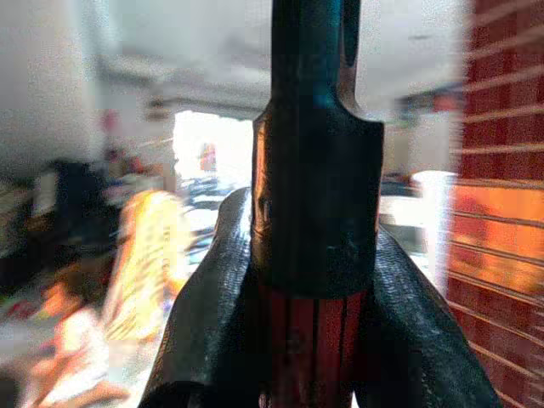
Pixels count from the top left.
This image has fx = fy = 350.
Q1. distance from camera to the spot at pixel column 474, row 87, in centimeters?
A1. Roughly 50.3 centimeters.

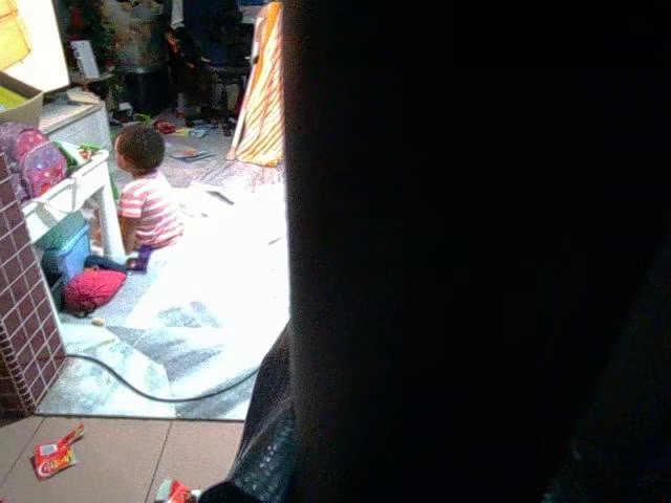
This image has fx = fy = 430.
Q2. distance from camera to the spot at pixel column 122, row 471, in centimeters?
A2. Roughly 87.3 centimeters.

